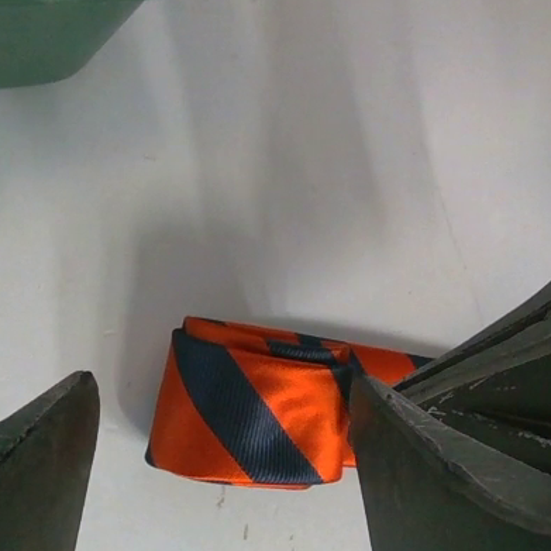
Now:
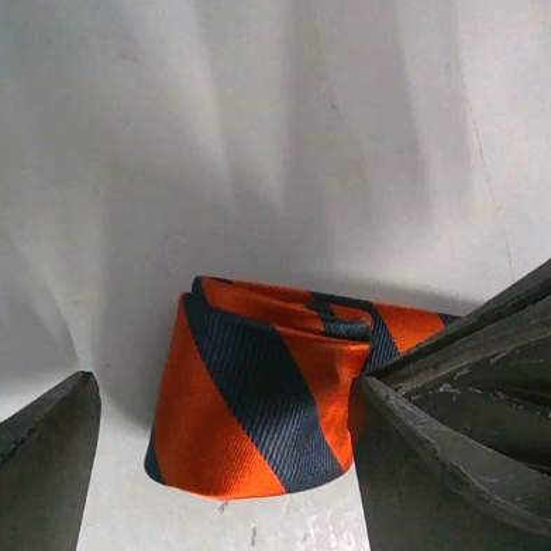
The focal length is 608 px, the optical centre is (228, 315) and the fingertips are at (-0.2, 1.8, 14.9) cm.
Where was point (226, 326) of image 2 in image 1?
[210, 354]
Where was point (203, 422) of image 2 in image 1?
[192, 426]
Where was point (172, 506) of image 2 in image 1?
[175, 499]
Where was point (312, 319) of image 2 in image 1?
[284, 351]
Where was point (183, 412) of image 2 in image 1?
[176, 419]
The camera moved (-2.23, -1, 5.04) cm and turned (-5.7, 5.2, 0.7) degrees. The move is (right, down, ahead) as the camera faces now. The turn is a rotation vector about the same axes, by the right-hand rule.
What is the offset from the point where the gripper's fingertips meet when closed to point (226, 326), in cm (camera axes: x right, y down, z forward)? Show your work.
In image 1: (210, 354)
Lens distortion: small
Corrected for the turn = (210, 354) rotated by (5.7, -5.2, -0.7) degrees = (155, 294)
Disparity in x = 155 − 226 = -71 px
Pixels from centre = 155 − 228 = -73 px
Depth = (focal length × move right − pixels from centre × move ahead) ÷ disparity = (608 × (-2.23) − (-73) × 5.04) ÷ (-71) = (-1355.84 − (-367.92)) ÷ (-71) = -987.92 ÷ (-71) = 13.9 cm
Right of the camera = (x − centre x) × depth ÷ focal length = (226 − 228) × 13.9 ÷ 608 = 0.0 cm
Down from the camera = (y − centre y) × depth ÷ focal length = (326 − 315) × 13.9 ÷ 608 = 0.3 cm
From the fingertips = (right, down, depth) − fingertips = (0.0, 0.3, 13.9) − (-0.2, 1.8, 14.9) = (0.2, -1.5, -1.0) cm
Would closing now pinch that exact spot? maybe
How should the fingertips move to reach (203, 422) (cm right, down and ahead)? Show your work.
In image 1: (192, 426)
Lens distortion: small
Corrected for the turn = (192, 426) rotated by (5.7, -5.2, -0.7) degrees = (138, 366)
Disparity in x = 138 − 203 = -65 px
Pixels from centre = 138 − 228 = -90 px
Depth = (focal length × move right − pixels from centre × move ahead) ÷ disparity = (608 × (-2.23) − (-90) × 5.04) ÷ (-65) = (-1355.84 − (-453.6)) ÷ (-65) = -902.24 ÷ (-65) = 13.9 cm
Right of the camera = (x − centre x) × depth ÷ focal length = (203 − 228) × 13.9 ÷ 608 = -0.6 cm
Down from the camera = (y − centre y) × depth ÷ focal length = (422 − 315) × 13.9 ÷ 608 = 2.4 cm
From the fingertips = (right, down, depth) − fingertips = (-0.6, 2.4, 13.9) − (-0.2, 1.8, 14.9) = (-0.4, 0.6, -1.0) cm
Would closing now pinch that exact spot? yes
